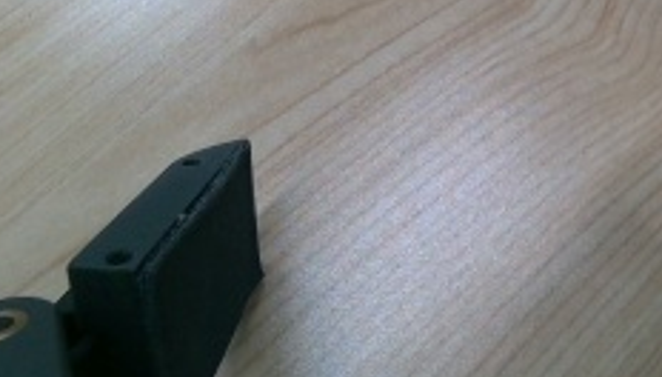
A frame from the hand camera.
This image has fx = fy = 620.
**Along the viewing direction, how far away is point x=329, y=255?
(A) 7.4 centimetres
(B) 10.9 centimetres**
B

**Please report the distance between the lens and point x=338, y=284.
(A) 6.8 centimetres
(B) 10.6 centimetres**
B

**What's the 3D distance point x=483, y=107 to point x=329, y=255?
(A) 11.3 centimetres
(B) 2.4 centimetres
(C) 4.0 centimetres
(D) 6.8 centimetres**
C

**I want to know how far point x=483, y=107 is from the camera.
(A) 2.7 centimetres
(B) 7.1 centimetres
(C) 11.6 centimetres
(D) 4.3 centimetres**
C

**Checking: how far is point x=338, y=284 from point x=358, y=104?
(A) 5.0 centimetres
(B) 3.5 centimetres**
B

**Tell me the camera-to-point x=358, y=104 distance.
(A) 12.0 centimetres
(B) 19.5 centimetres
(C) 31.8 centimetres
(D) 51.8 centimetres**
A

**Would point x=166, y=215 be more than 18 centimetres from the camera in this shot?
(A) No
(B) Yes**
A

